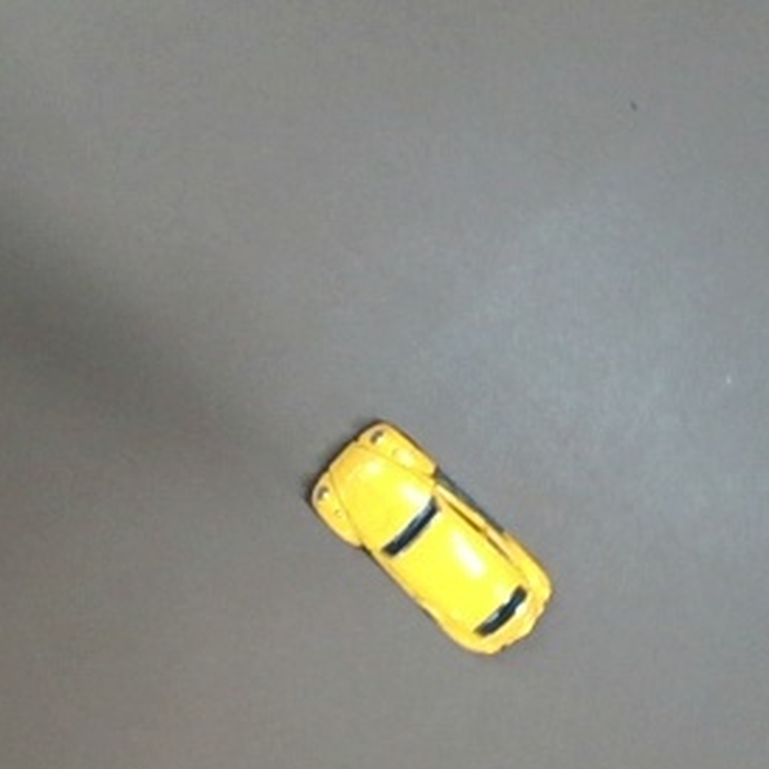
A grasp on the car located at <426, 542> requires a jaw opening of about 4.3cm.
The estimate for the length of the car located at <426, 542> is 10.6cm.
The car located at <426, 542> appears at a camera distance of 41.7cm.
